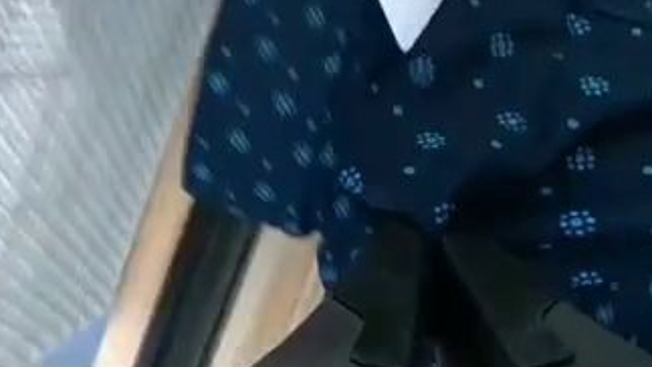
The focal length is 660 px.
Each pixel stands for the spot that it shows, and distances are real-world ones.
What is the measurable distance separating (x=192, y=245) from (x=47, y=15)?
0.10 m

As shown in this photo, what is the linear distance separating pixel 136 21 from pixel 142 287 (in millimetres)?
101

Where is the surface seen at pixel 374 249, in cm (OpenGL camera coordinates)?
(0.7, -0.9, -8.9)

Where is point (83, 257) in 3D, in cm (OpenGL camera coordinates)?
(-7.7, -2.3, -21.6)

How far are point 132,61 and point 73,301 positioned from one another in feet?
0.28

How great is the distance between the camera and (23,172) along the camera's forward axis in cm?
17.0

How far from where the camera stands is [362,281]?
79mm

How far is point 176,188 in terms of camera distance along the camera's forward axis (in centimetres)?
22.6

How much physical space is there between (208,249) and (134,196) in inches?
1.21

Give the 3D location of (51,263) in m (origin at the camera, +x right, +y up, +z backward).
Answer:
(-0.081, -0.023, -0.202)

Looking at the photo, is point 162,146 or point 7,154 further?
point 162,146

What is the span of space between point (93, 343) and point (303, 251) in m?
0.09

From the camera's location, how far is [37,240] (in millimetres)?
190

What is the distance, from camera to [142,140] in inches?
8.36

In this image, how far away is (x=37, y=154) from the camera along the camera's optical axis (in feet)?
0.56

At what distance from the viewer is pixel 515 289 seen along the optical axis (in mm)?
77

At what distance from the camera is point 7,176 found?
0.542 ft

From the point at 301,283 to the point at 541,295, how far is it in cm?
15.3

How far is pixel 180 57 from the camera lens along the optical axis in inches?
8.24

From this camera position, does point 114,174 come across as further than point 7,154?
Yes
